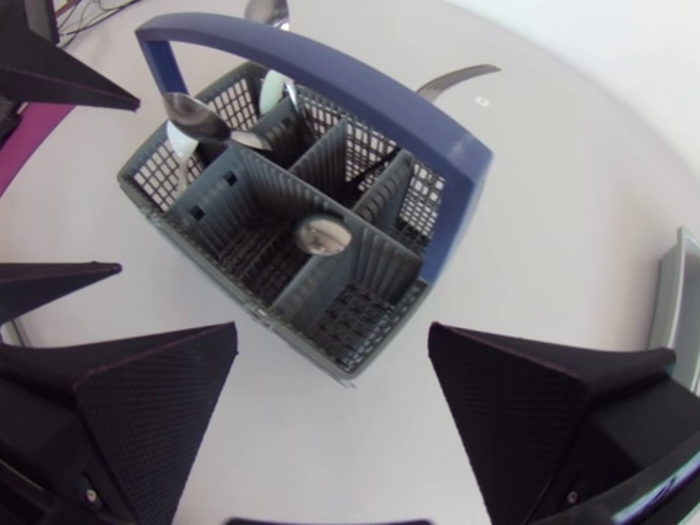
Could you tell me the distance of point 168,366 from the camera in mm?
59

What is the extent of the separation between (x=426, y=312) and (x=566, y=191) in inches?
9.52

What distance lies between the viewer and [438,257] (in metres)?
0.14

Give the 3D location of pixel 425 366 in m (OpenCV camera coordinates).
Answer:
(0.065, 0.090, 0.271)

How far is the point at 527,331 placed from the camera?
0.923 ft

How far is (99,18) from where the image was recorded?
0.54m

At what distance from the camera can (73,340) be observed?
0.861 ft

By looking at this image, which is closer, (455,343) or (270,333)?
(455,343)

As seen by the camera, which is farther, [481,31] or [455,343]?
[481,31]

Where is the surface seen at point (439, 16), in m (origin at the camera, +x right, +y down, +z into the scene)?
(0.169, -0.443, 0.465)

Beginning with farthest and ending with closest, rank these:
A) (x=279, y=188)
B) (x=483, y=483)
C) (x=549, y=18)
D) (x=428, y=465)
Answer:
(x=549, y=18) → (x=428, y=465) → (x=279, y=188) → (x=483, y=483)

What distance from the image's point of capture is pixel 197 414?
0.229 feet

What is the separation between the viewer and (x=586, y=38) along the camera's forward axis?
377mm

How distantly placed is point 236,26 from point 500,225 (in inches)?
11.86

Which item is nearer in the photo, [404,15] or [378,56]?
[378,56]

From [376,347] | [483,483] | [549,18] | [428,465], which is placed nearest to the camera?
[483,483]

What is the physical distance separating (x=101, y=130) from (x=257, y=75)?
0.32 metres

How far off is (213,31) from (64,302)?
35.3 centimetres

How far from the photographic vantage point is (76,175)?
1.104 ft

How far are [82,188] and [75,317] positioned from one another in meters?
0.18

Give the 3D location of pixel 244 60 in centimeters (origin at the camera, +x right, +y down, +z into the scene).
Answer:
(-15.5, -29.9, 40.9)

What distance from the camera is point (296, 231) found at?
0.20 meters

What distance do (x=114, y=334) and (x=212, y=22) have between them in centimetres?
30.1
